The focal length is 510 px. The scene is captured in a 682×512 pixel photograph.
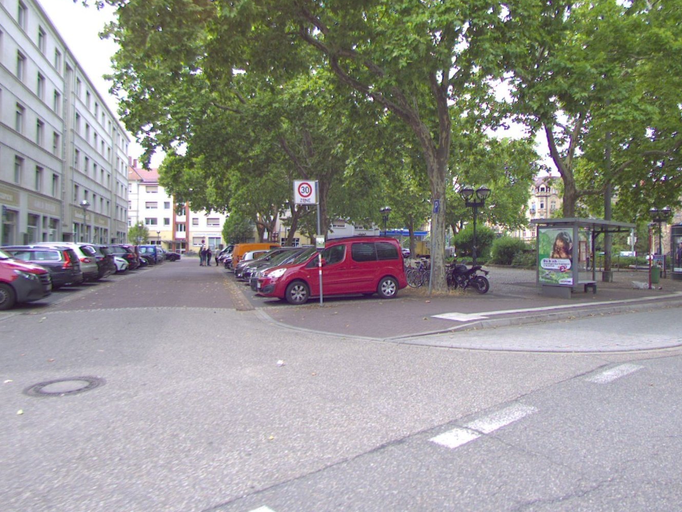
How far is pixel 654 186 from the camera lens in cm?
3606

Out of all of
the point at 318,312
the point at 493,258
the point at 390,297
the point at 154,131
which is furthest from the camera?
the point at 493,258

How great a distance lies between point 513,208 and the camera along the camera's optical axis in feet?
226

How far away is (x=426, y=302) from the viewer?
13.2 m

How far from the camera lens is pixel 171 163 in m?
33.1

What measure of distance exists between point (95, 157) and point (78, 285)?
119ft

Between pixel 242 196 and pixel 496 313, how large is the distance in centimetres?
3846

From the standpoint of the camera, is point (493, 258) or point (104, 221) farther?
point (104, 221)

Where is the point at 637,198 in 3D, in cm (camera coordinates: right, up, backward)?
(2160, 407, -3723)

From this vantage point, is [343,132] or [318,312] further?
[343,132]

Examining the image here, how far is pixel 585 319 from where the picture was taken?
11728 millimetres

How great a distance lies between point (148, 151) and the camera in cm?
3021

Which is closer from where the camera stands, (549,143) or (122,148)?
(549,143)

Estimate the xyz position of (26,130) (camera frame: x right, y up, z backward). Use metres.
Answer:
(-19.40, 7.44, -31.17)

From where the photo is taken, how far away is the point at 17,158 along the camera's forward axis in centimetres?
3036

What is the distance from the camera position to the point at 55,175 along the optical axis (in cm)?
3816

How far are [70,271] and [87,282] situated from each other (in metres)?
4.18

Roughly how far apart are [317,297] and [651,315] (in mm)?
8758

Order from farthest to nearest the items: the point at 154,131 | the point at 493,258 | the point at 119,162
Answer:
1. the point at 119,162
2. the point at 493,258
3. the point at 154,131

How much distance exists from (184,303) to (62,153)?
33834 millimetres

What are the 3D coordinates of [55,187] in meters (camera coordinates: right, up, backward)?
(-21.53, 4.93, -38.34)

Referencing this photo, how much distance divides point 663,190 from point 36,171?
42.9 meters

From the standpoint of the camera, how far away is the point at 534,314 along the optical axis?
1140cm
